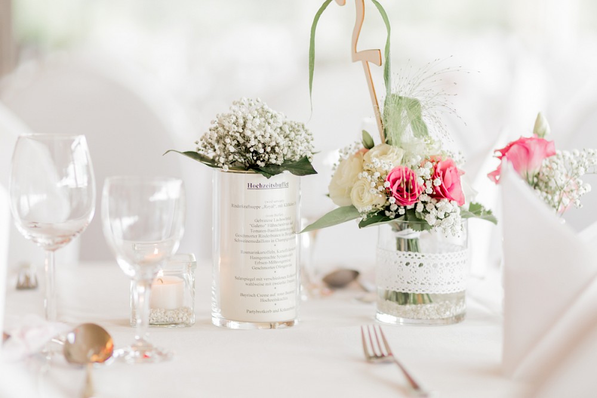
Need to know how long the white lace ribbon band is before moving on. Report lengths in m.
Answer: 0.11 meters.
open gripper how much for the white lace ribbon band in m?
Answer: Approximately 0.05 meters.
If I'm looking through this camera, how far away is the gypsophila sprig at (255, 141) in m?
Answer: It's about 1.28 meters away.
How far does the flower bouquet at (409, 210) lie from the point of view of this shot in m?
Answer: That's 1.33 meters.
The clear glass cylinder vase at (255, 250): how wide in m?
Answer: Something like 0.10 meters.
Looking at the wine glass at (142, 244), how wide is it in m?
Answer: Best guess: 0.07 meters.
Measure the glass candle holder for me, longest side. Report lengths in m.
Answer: 0.09 meters.
